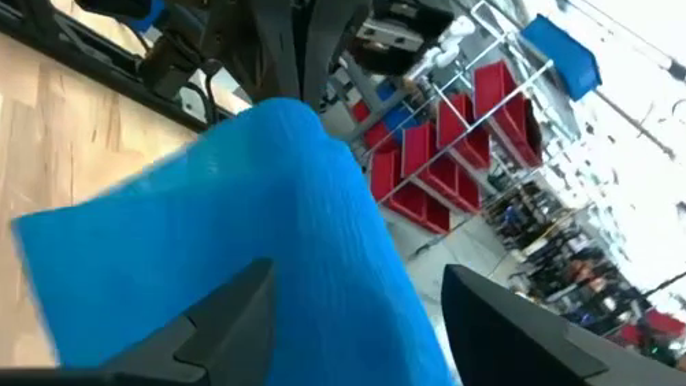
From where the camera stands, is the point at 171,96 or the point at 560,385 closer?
the point at 560,385

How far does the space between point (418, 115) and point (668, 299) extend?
2586 millimetres

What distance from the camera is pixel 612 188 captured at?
4.00 metres

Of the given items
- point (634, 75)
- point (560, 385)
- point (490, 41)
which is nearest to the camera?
point (560, 385)

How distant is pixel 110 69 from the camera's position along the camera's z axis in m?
0.49

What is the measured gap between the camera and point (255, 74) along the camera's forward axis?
0.647 ft

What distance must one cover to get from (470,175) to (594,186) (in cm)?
137.9

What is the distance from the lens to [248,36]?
0.655 feet

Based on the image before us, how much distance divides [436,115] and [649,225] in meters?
2.23

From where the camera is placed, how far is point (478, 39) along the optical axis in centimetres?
333.7

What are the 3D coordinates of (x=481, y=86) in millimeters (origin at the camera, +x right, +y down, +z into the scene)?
(946, -728, 3115)

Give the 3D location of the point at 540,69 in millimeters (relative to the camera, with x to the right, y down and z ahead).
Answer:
(1296, -816, 3003)

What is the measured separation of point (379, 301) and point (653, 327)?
453.8 centimetres

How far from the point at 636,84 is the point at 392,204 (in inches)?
89.84

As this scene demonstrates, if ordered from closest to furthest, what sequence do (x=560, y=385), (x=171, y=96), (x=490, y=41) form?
1. (x=560, y=385)
2. (x=171, y=96)
3. (x=490, y=41)

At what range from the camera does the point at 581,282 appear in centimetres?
410.1

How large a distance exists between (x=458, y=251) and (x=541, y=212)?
35.35 inches

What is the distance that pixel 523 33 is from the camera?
3093 millimetres

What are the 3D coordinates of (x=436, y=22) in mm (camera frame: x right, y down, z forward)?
(51, -95, 251)

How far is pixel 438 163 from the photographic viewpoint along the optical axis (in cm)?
327.2

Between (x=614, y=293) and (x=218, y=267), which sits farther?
(x=614, y=293)

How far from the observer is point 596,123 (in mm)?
4034

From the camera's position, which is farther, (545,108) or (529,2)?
(529,2)
